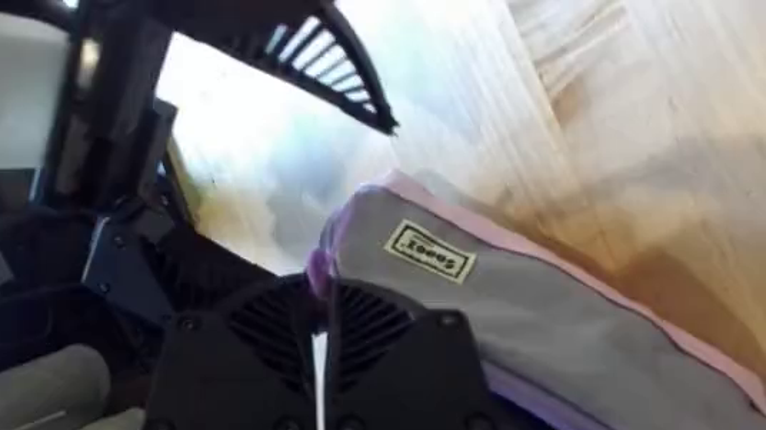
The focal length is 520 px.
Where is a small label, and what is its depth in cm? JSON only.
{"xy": [415, 245], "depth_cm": 24.9}
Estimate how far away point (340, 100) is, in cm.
21.8
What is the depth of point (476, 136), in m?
0.302
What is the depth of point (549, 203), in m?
0.284
